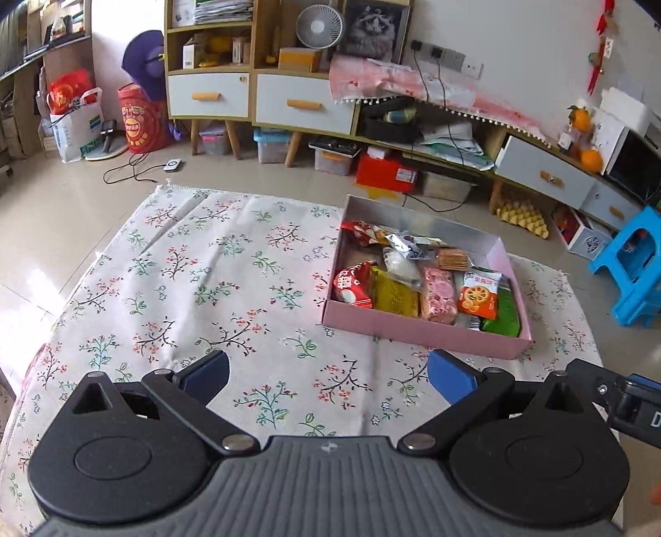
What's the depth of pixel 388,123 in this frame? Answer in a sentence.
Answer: Its depth is about 91.5cm.
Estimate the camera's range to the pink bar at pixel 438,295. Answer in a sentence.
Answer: The camera is 32.2cm from the pink bar at pixel 438,295.
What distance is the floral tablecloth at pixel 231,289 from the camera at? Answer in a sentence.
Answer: The floral tablecloth at pixel 231,289 sits about 33.6cm away.
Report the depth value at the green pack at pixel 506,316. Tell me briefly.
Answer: 31.5cm or so.
